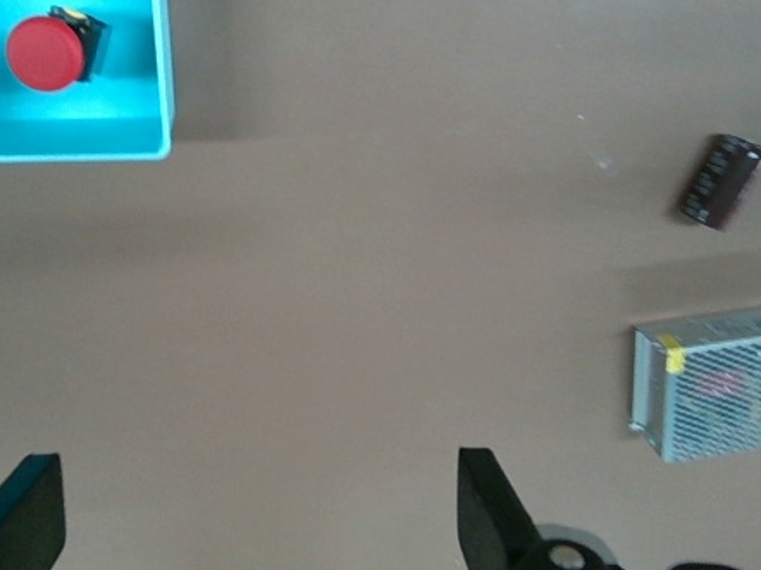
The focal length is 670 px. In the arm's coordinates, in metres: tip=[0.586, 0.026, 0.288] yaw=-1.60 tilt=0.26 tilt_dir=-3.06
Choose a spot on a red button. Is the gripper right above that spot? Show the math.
Red button: at (45, 52)
Where the gripper would land: (275, 154)
Offset right in the picture ≈ -0.115 m
Offset up in the picture ≈ 0.079 m
Picture right, in the arm's axes = (cos(yaw), sin(yaw)) = (cos(-1.60), sin(-1.60)) = (-0.029, -1.000)
Picture up, in the arm's axes = (-sin(yaw), cos(yaw)) = (1.000, -0.029)
Move = offset right × picture right + offset up × picture up = -0.115 × (-0.029, -1.000) + 0.079 × (1.000, -0.029) = (0.082, 0.113) m
Goal = tip + move = (0.586, 0.026) + (0.082, 0.113) = (0.668, 0.139) m
Distance to move = √(0.082² + 0.113²) = 0.140 m
Lined up (within 0.02 m)? 0.140 ≥ 0.02, so no
